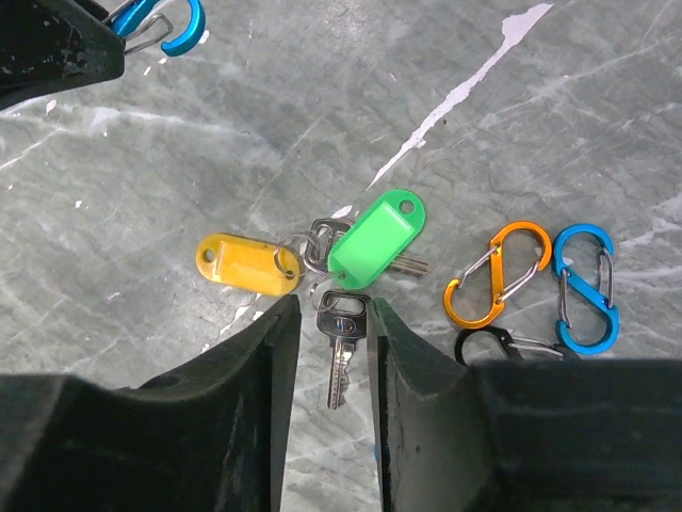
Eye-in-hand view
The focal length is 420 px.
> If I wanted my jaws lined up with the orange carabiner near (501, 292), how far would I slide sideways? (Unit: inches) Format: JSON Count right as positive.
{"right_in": 2.5}
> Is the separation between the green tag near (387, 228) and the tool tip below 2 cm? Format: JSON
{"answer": false}
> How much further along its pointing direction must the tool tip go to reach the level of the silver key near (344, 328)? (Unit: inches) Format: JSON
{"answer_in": 0.3}
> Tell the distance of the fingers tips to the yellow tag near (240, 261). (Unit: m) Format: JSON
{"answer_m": 0.058}
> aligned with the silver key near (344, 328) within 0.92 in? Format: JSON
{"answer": false}
